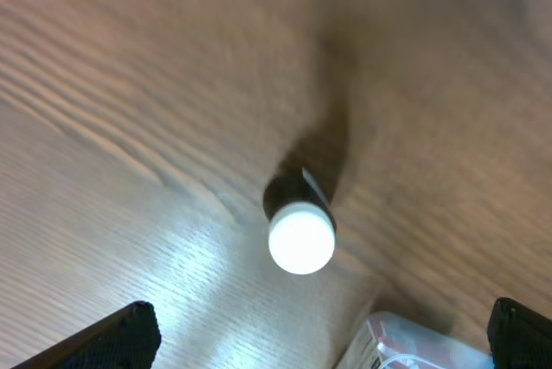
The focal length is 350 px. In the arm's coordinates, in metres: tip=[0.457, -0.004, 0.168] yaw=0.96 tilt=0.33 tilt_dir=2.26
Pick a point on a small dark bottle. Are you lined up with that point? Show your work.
Small dark bottle: pixel (308, 227)
Where the gripper would land: (301, 252)
Gap right in the picture ≈ 0.003 m
Gap up in the picture ≈ 0.011 m
Picture right, in the arm's axes = (cos(yaw), sin(yaw)) = (cos(0.96), sin(0.96)) = (0.574, 0.819)
Picture up, in the arm's axes = (-sin(yaw), cos(yaw)) = (-0.819, 0.574)
Move = gap right · picture right + gap up · picture up = 0.003 · (0.574, 0.819) + 0.011 · (-0.819, 0.574) = (-0.007, 0.009) m
Goal = tip + move = (0.457, -0.004) + (-0.007, 0.009) = (0.450, 0.005) m
Length of the move = √((-0.007)² + 0.009²) = 0.011 m
Lined up (within 0.02 m)? 0.011 < 0.02, so yes
